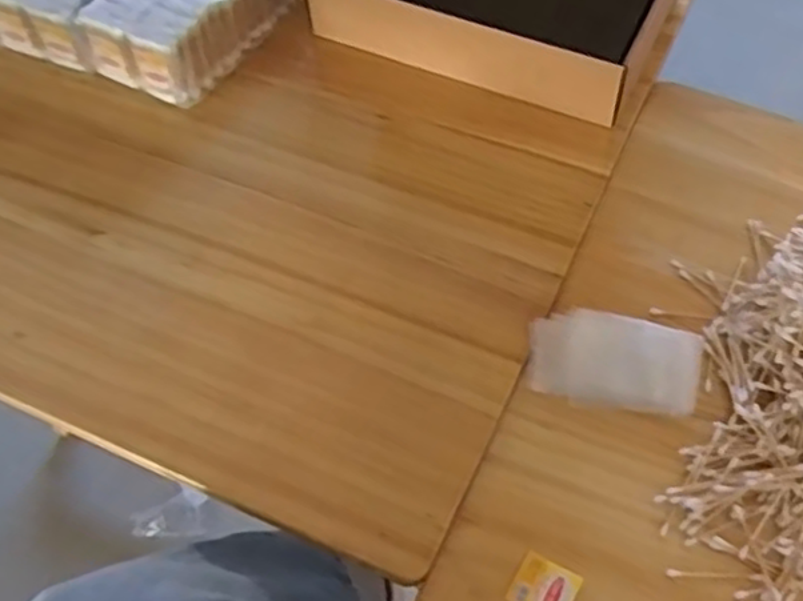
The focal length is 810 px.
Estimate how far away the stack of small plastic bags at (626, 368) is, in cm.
66.5
